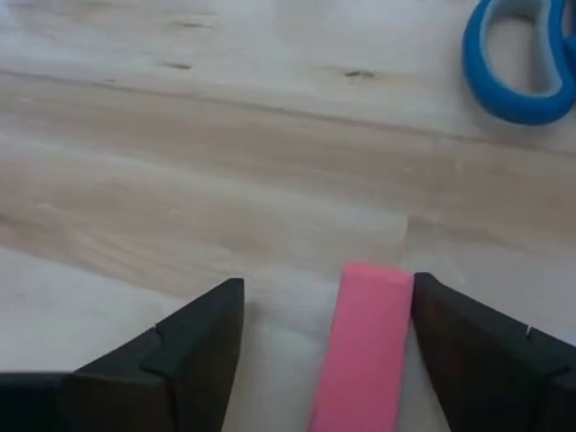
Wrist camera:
Measured at the fingertips, my distance to the pink eraser at (361, 351) is two centimetres.
